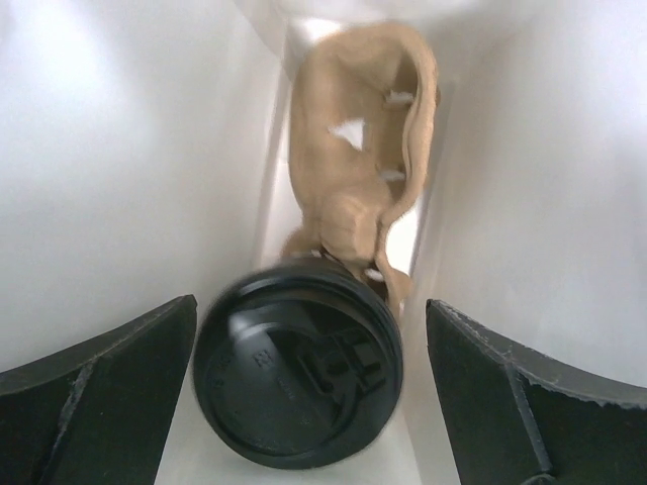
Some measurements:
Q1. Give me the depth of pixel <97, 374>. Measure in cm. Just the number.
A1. 8.5

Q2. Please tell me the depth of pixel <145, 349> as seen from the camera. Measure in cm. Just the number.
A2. 10.7

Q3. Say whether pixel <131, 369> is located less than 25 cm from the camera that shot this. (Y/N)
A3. Y

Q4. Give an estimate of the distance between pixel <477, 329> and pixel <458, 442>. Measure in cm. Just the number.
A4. 3.3

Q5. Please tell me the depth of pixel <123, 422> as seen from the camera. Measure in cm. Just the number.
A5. 9.7

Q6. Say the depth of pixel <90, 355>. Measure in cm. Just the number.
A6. 9.0

